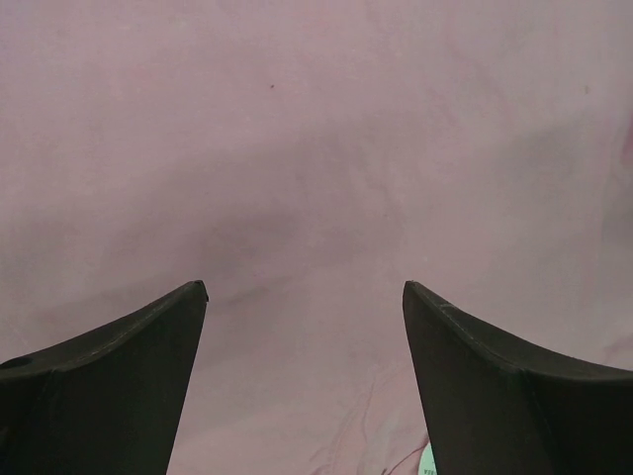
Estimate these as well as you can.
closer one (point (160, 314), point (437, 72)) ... point (160, 314)
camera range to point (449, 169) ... 9.3 inches
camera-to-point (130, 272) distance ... 7.5 inches
